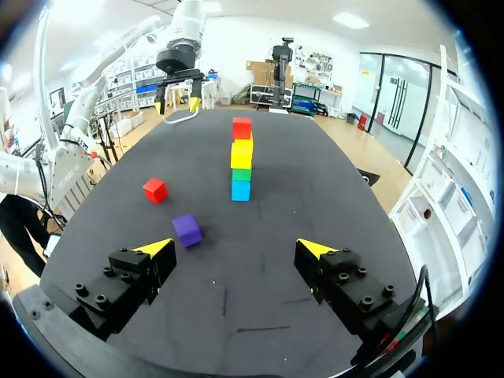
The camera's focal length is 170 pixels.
3D dist the yellow cube @ column 240, row 153 to the red cube @ column 154, row 189: 154 millimetres
lens-to-purple cube @ column 187, row 230 distance: 195 millimetres
the yellow cube @ column 240, row 153 - width: 29 millimetres
